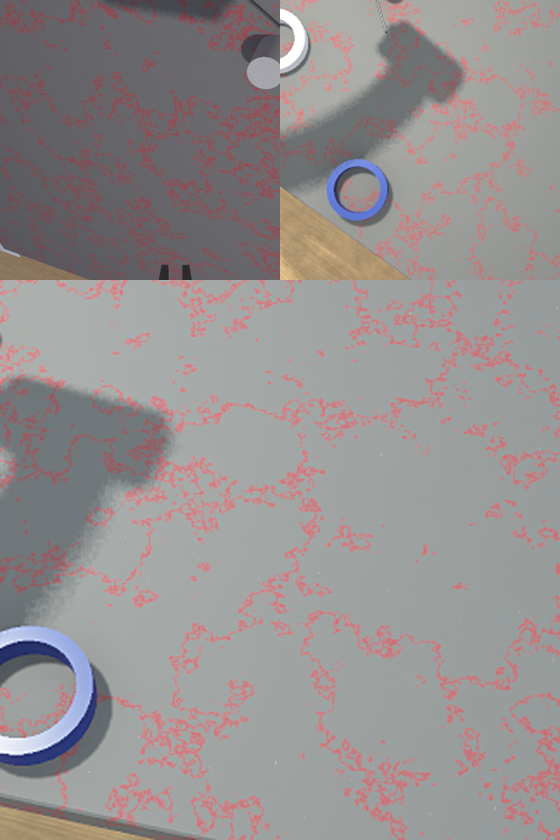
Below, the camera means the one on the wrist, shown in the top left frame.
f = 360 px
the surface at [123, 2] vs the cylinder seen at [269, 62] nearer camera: the cylinder seen at [269, 62]
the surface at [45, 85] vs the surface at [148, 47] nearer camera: the surface at [148, 47]
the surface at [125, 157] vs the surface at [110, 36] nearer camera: the surface at [110, 36]
